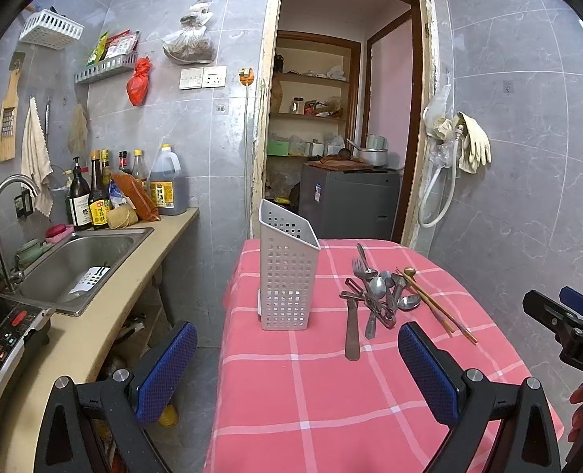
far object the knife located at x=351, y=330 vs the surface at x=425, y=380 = The knife located at x=351, y=330
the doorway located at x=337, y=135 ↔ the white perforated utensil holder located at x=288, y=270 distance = 2.148 meters
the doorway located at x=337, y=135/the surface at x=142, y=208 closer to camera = The surface at x=142, y=208
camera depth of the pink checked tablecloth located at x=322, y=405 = 0.215 meters
